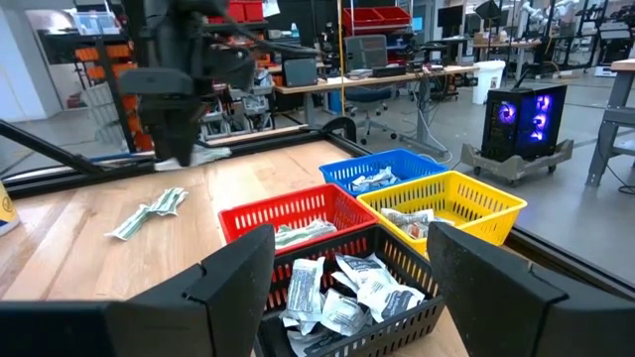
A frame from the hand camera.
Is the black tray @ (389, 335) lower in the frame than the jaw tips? Yes.
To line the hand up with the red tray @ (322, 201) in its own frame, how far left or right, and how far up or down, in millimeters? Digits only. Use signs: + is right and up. (-5, -118)
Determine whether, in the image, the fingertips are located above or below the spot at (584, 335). Above.
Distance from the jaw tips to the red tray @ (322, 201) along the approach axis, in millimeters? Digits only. 291
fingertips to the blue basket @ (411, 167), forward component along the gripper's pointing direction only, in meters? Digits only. 0.383
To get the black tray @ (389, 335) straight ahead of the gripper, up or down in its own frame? down
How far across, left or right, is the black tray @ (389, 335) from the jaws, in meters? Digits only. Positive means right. +0.042
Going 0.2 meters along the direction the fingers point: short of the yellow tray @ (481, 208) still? Yes.
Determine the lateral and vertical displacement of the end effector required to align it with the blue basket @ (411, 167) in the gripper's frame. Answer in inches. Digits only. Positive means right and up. (+5.2, -3.9)
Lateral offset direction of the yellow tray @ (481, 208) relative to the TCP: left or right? right
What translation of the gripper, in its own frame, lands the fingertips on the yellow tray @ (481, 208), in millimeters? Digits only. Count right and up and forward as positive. (+186, -112, +257)
